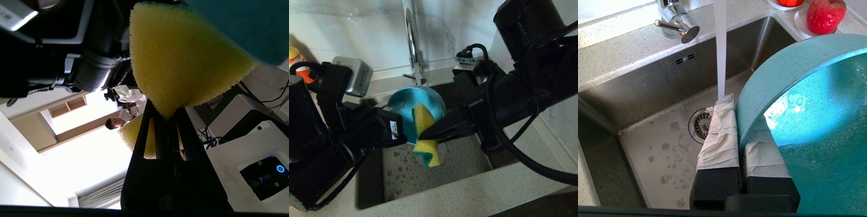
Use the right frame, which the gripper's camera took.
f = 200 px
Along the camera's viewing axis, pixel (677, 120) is 58.0cm out.
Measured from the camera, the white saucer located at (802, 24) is 47.3cm away.
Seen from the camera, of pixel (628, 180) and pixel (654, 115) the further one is pixel (654, 115).
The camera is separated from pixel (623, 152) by 50.9cm.
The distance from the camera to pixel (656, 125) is 56.6cm.
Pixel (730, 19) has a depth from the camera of 47.7cm.
